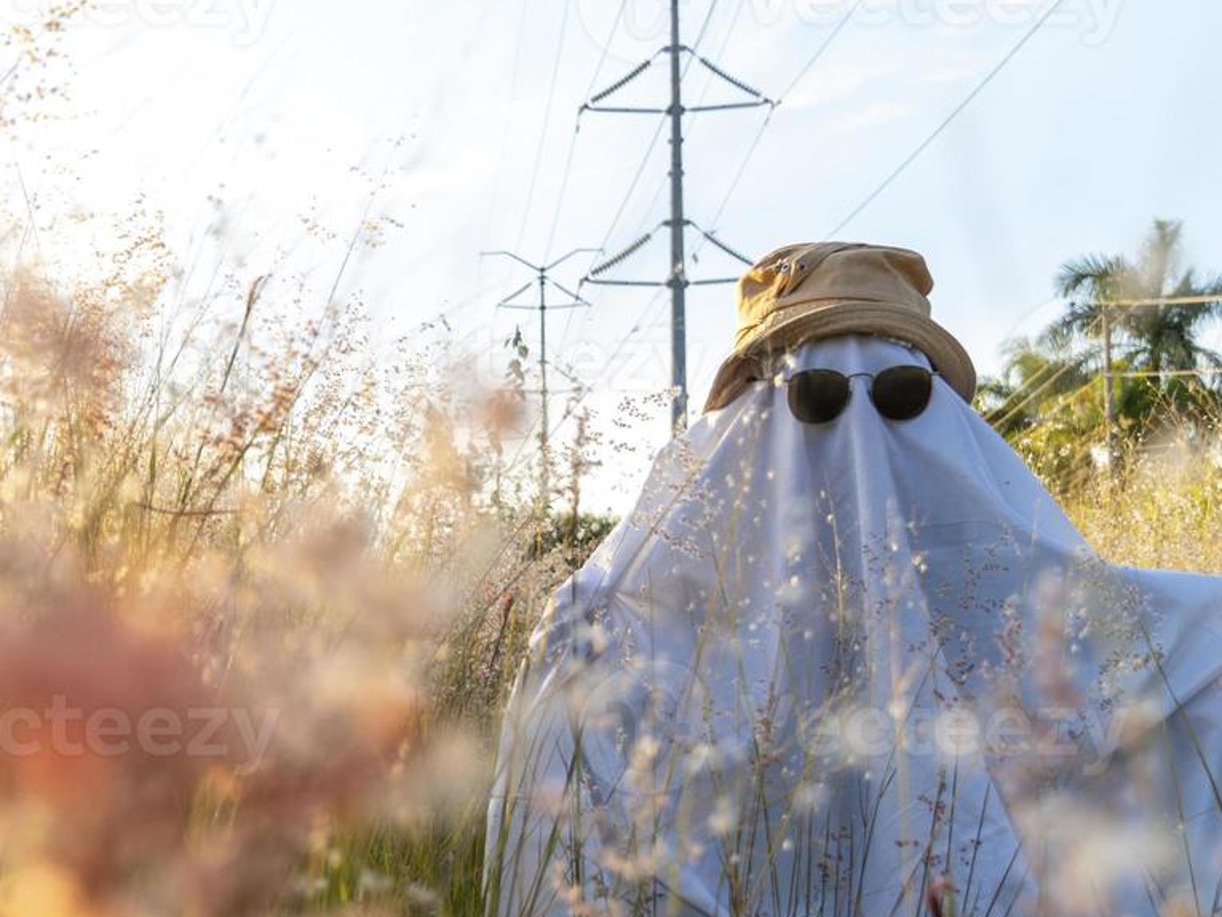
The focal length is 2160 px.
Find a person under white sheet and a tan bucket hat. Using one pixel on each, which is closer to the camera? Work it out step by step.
Person under white sheet: pixel (920, 764), depth ≈ 235.6 cm
Tan bucket hat: pixel (836, 310), depth ≈ 264.3 cm
Depths: 235.6 < 264.3
Closer: person under white sheet
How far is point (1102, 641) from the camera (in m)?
2.338
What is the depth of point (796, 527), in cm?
257.2
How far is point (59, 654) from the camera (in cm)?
108.1
